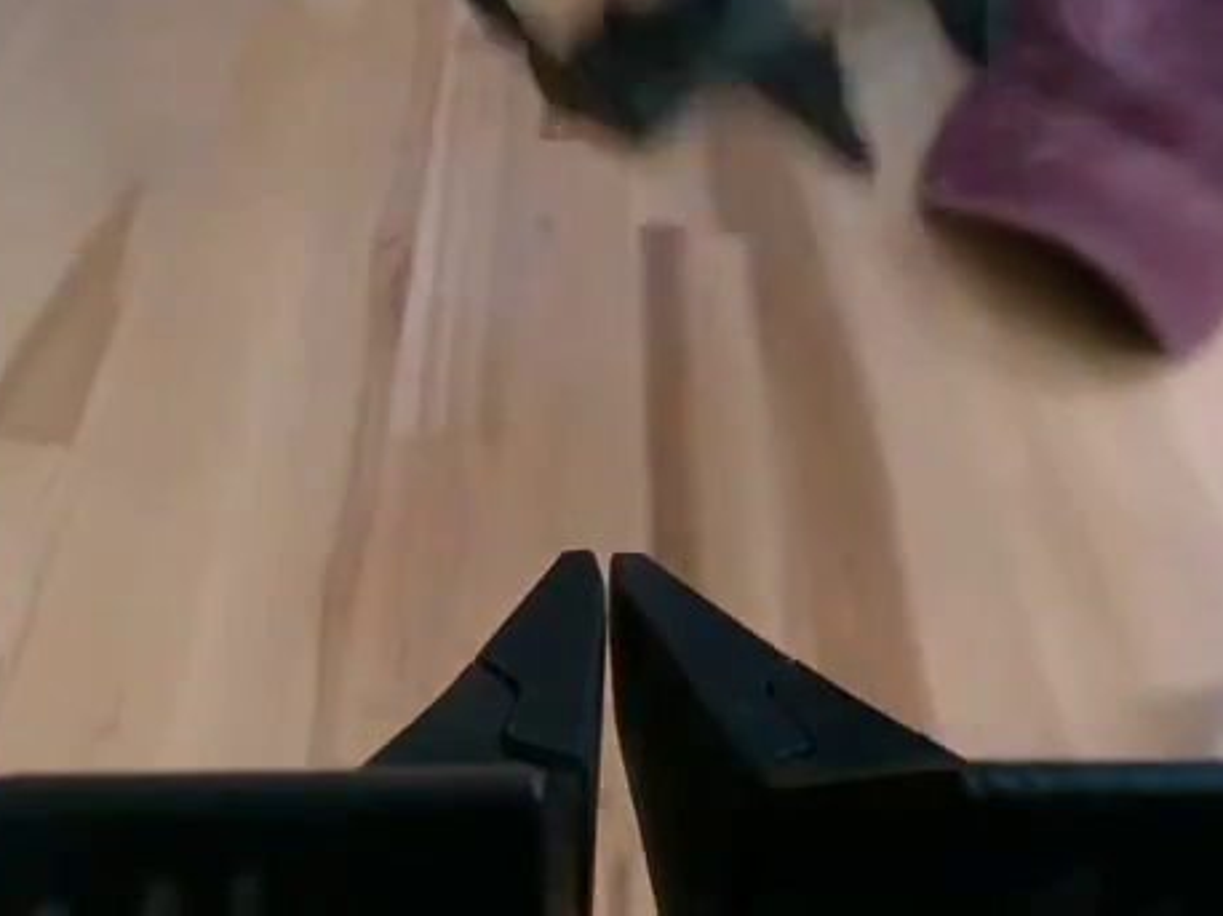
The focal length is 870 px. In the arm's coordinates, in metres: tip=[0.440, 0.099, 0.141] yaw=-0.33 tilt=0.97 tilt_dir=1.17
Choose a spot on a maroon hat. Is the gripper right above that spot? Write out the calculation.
Maroon hat: at (1154, 137)
Where the gripper would land: (518, 823)
Gap right in the picture ~ 0.260 m
Gap up in the picture ~ 0.266 m
Picture right, in the arm's axes = (cos(yaw), sin(yaw)) = (cos(-0.33), sin(-0.33)) = (0.946, -0.324)
Picture up, in the arm's axes = (-sin(yaw), cos(yaw)) = (0.324, 0.946)
Move = gap right * picture right + gap up * picture up = 0.260 * (0.946, -0.324) + 0.266 * (0.324, 0.946) = (0.332, 0.167) m
Target = tip + move = (0.440, 0.099) + (0.332, 0.167) = (0.772, 0.266) m
Length of the move = sqrt(0.332**2 + 0.167**2) = 0.372 m
Lined up (within 0.02 m)? 0.372 >= 0.02, so no
